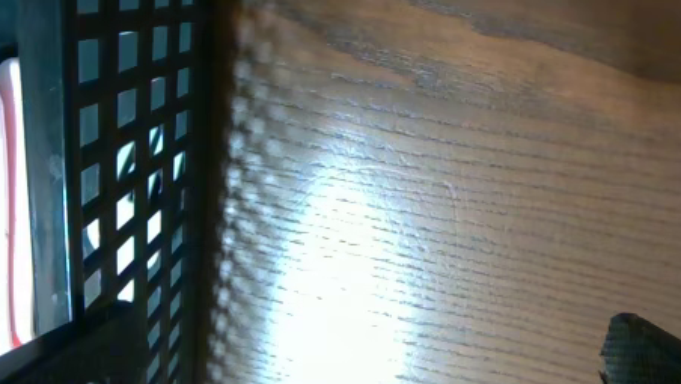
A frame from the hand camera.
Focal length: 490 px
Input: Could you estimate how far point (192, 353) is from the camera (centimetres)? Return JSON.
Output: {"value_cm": 19.6}
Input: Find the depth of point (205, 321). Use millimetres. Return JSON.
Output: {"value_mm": 195}
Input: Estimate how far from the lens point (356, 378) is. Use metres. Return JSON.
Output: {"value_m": 0.192}
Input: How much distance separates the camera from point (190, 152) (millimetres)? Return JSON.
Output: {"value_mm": 155}
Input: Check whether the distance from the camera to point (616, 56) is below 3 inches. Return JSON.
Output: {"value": false}
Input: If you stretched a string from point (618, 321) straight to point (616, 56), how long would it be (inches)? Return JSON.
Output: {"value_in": 3.2}
